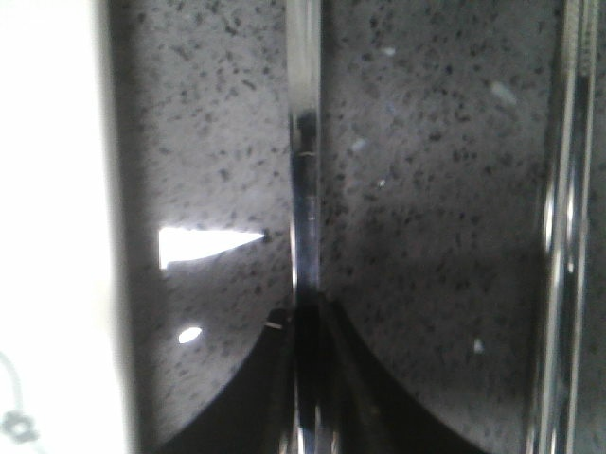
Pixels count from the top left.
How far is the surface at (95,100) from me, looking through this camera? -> 4.9 in or so.
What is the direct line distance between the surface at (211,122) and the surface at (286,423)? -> Around 3.1 in, point to point.
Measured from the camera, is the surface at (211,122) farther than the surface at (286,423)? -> Yes
